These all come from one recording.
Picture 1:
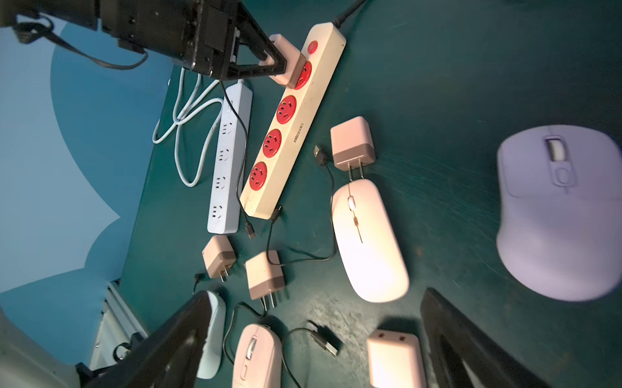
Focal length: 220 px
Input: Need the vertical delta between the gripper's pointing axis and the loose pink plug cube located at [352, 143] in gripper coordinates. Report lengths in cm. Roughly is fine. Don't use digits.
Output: Two centimetres up
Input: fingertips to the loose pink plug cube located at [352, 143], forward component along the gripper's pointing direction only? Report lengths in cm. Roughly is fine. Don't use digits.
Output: Sixteen centimetres
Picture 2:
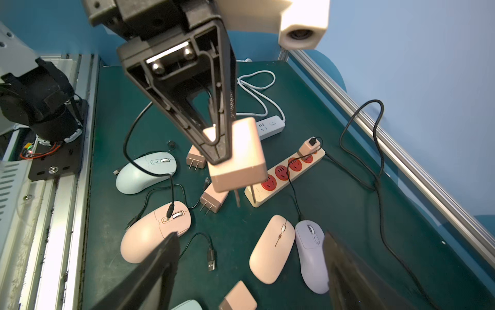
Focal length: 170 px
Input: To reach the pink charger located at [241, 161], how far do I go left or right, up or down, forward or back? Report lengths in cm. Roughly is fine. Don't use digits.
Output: One centimetre left, two centimetres up, five centimetres forward
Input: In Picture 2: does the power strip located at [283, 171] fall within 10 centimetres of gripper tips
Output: No
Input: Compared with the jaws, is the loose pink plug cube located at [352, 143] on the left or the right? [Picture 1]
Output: Right
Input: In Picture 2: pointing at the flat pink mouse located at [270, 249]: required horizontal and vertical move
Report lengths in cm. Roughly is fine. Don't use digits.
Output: Four centimetres right, twenty-one centimetres down
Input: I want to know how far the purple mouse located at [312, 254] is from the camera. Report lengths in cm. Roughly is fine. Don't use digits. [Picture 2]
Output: Thirty-three centimetres
